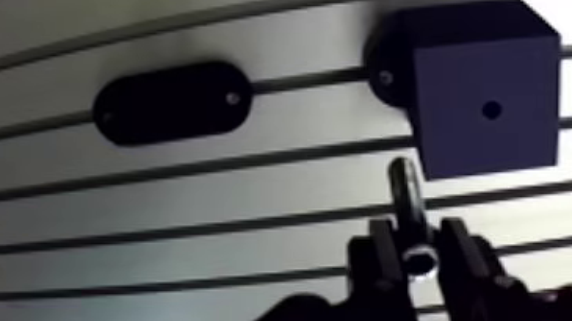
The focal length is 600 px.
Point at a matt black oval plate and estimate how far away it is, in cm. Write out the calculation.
Location: (184, 102)
Opposite edges: (167, 70), (178, 138)
Span in the image = sqrt((178 - 167)^2 + (138 - 70)^2) = 69 px
Physical span: about 4.2 cm
Distance from the camera = focal length * physical span / span in the image = 600 * 4.2 / 69 = 36.5 cm
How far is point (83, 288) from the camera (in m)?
0.46
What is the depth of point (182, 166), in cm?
40.2
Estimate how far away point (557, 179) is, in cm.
39.0
